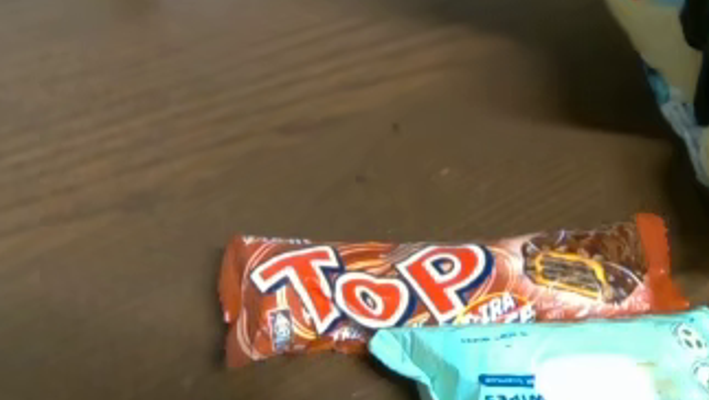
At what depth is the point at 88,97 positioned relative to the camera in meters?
0.343

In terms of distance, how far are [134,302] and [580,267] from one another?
167mm

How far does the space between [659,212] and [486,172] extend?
75 mm

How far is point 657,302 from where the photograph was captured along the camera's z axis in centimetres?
26.3

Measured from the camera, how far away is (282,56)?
1.224ft

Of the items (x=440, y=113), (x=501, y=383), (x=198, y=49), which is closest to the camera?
(x=501, y=383)

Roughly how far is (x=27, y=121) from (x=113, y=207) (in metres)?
0.073

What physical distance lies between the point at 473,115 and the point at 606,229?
9.0 centimetres

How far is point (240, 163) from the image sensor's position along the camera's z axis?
1.044 ft

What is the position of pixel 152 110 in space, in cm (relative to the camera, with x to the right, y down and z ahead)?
(-9.7, -4.3, 33.9)

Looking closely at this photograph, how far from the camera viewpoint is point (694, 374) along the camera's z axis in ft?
0.736

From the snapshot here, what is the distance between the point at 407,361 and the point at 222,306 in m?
0.078

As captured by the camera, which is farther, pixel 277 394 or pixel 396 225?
pixel 396 225

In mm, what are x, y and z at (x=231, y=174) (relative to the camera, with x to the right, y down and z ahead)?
(-55, -11, 314)

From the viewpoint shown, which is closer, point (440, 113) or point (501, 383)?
point (501, 383)

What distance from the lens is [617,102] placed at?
1.185 ft

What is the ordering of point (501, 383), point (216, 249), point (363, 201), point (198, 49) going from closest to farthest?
point (501, 383), point (216, 249), point (363, 201), point (198, 49)

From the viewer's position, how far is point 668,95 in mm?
343

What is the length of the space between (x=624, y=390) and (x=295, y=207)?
0.147m

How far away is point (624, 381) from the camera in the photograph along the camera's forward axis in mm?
219

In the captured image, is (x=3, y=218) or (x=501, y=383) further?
(x=3, y=218)

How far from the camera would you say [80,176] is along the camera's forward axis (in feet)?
1.010

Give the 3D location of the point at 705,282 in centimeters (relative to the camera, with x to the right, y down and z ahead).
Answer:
(13.9, 3.3, 28.8)
